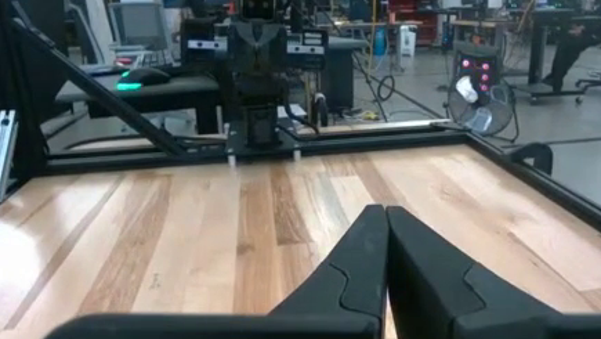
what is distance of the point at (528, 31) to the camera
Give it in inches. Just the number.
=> 171.8
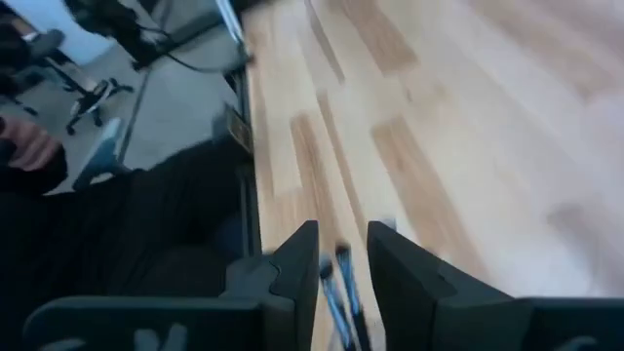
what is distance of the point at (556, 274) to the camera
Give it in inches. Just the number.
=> 8.3
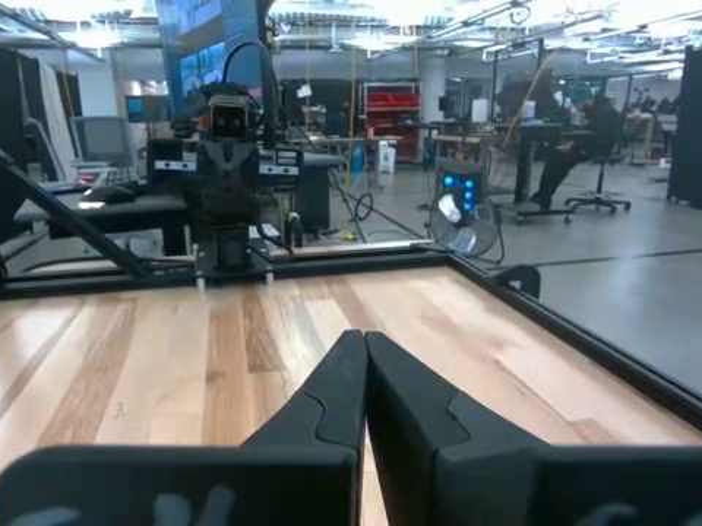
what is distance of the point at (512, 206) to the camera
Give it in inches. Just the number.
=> 193.1
